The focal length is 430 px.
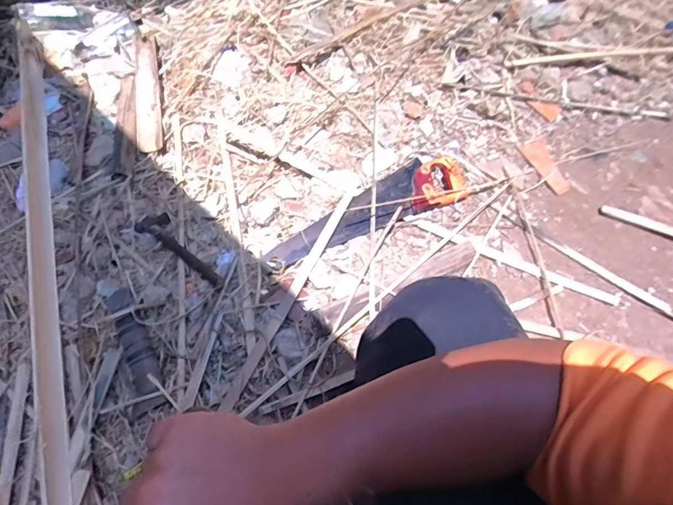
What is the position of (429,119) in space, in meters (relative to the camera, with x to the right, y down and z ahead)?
(0.235, -0.335, 1.080)

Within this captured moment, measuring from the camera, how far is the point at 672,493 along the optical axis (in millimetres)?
220

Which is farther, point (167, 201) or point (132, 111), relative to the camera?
point (132, 111)

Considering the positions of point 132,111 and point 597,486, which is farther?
point 132,111

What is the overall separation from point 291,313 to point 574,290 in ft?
1.933

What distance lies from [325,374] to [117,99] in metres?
0.829

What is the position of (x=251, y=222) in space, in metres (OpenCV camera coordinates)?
(-0.182, -0.064, 0.914)

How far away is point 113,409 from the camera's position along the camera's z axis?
72.6 cm

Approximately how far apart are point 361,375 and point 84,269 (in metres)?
0.642

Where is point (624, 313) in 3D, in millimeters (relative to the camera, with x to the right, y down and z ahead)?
(588, 125, 876)

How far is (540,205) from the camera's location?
3.245 feet

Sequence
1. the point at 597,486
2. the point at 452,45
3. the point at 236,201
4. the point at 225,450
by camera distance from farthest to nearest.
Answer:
the point at 452,45, the point at 236,201, the point at 225,450, the point at 597,486

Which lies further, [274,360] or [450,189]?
[450,189]

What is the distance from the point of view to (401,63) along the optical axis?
1.158 metres

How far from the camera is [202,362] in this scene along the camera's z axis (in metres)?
0.763

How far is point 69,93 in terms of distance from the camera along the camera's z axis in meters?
1.073

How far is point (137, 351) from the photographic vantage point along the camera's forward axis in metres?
0.768

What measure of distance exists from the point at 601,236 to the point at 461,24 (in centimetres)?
69.6

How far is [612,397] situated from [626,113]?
1.231m

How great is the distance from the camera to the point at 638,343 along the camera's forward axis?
0.855 meters

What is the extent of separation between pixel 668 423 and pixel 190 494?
29.4cm

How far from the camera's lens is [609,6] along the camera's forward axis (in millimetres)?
1368

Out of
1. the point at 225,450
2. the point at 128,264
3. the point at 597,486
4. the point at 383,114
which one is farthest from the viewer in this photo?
the point at 383,114
